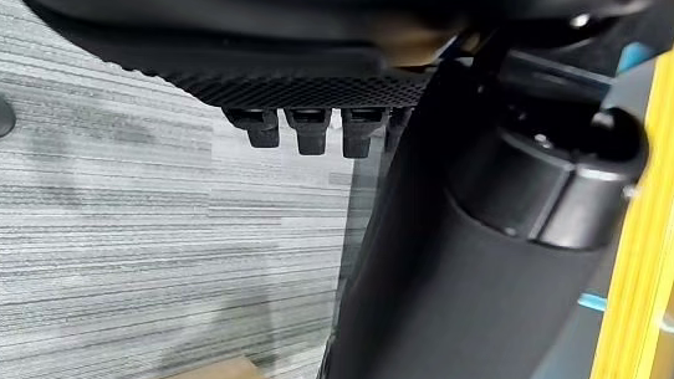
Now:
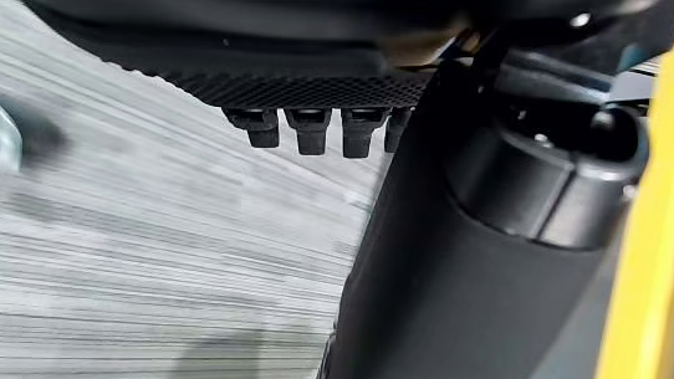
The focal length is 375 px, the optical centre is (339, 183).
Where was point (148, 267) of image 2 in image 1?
[129, 235]
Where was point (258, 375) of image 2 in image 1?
[271, 316]
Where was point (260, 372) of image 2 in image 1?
[273, 313]
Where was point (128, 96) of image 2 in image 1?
[51, 55]
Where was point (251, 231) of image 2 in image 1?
[233, 181]
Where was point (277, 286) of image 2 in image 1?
[274, 231]
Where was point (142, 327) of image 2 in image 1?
[139, 292]
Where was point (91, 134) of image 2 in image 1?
[21, 107]
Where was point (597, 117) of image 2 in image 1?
on the gripper
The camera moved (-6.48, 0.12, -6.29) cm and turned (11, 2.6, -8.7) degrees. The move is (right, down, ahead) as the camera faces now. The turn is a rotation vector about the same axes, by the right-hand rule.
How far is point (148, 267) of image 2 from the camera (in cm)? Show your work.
Same point in image 1: (129, 235)
Lens distortion: small
With the camera's turn undone = (129, 235) rotated by (-11, -2.6, 8.7) degrees = (86, 277)
Parallax in x = 86 - 148 = -62 px
Pixels from centre = 86 - 339 = -253 px
Depth = (focal length · move right - pixels from centre · move ahead) / parallax = (375 · (-6.48) - (-253) · (-6.29)) / (-62) = (-2430 - 1591.37) / (-62) = -4021.37 / (-62) = 64.9 cm
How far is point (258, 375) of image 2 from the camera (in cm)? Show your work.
Same point in image 1: (271, 316)
Lens distortion: small
With the camera's turn undone = (271, 316) rotated by (-11, -2.6, 8.7) degrees = (219, 391)
Parallax in x = 219 - 258 = -39 px
Pixels from centre = 219 - 339 = -120 px
Depth = (focal length · move right - pixels from centre · move ahead) / parallax = (375 · (-6.48) - (-120) · (-6.29)) / (-39) = (-2430 - 754.8) / (-39) = -3184.8 / (-39) = 81.7 cm
